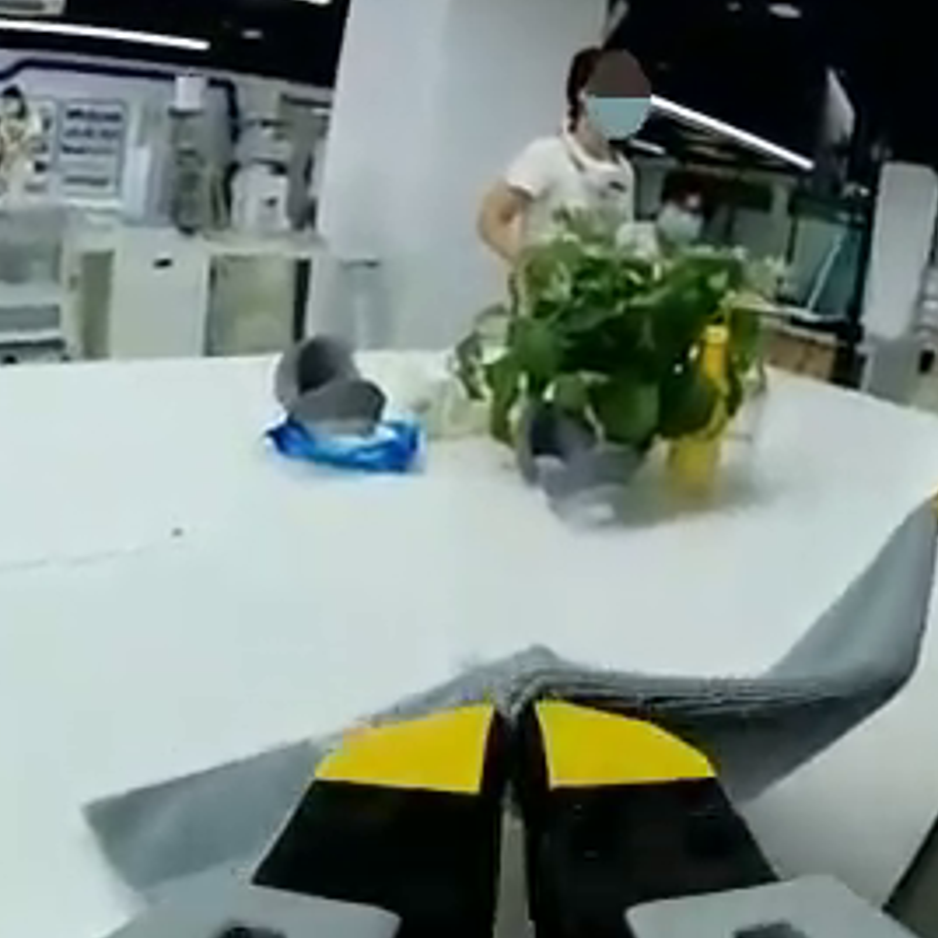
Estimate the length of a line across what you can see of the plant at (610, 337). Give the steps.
Actual size ≈ 36.5 cm
Edge pixels: (476, 327), (758, 349)
Size in pixels = √((758 - 476)² + (349 - 327)²) = 283 px
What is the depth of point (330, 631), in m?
0.501
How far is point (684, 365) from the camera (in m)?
0.850
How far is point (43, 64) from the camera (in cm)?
489.3
